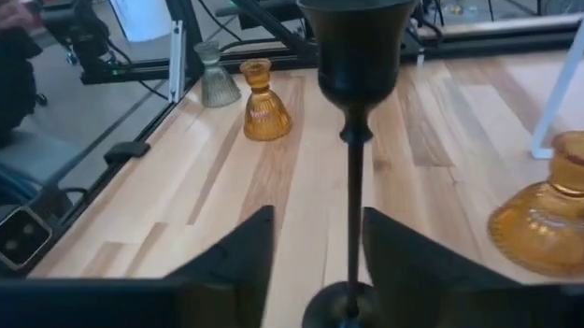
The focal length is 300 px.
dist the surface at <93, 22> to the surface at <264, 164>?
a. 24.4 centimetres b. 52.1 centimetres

b. 52.1 centimetres

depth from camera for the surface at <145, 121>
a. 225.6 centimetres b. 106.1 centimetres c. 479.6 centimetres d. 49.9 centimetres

d. 49.9 centimetres

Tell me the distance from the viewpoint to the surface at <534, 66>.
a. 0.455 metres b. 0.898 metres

a. 0.455 metres

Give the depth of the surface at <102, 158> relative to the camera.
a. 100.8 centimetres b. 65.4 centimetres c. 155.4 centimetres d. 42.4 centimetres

d. 42.4 centimetres

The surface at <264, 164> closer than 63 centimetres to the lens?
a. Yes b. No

a. Yes

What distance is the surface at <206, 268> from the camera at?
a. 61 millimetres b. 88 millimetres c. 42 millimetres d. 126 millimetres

a. 61 millimetres

